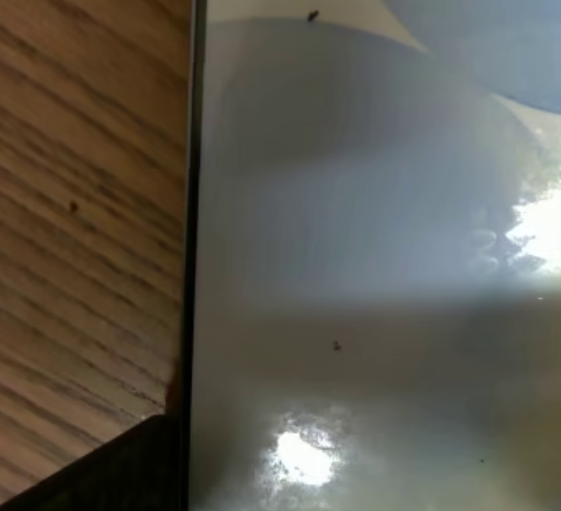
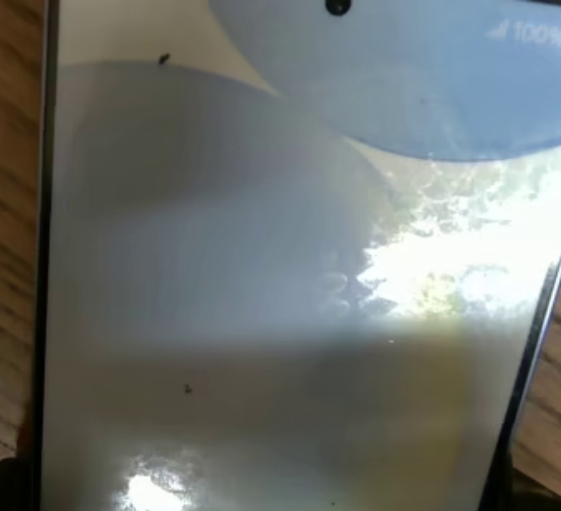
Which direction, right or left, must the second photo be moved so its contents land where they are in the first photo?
Right.
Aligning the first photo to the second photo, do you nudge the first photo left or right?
Left.
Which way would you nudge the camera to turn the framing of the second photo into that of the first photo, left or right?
Left.
